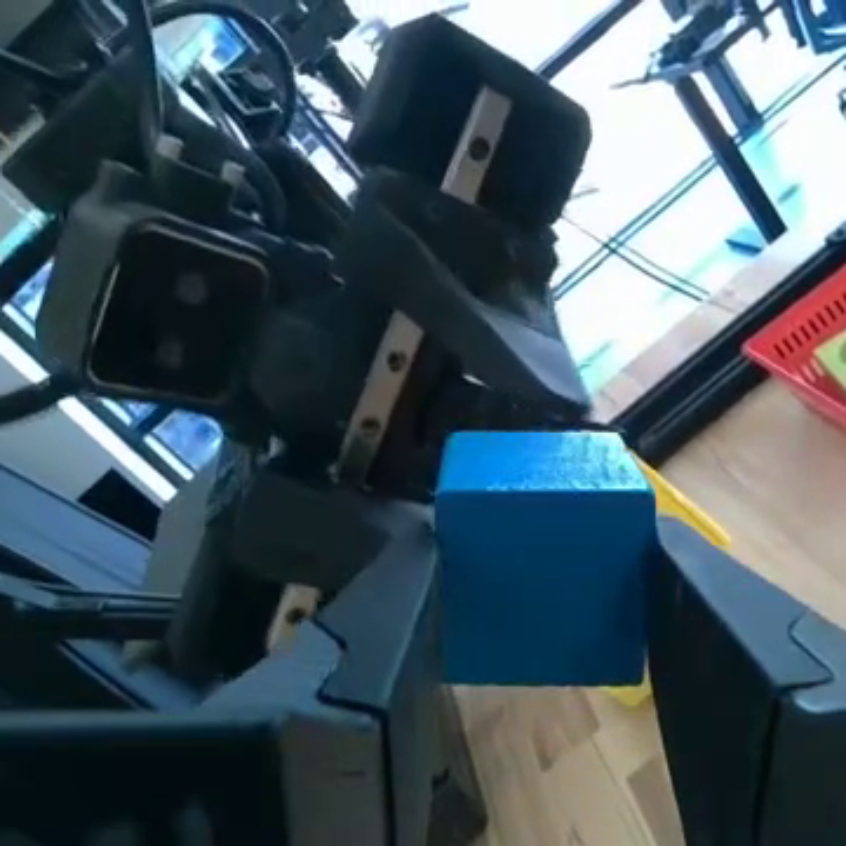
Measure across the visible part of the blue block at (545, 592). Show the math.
True size ≈ 3.7 cm
Edge pixels: (545, 433), (545, 685)
Apparent size = 685 − 433 = 252 px
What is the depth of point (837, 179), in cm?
273.6
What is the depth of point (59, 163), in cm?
23.4
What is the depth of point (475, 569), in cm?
10.4
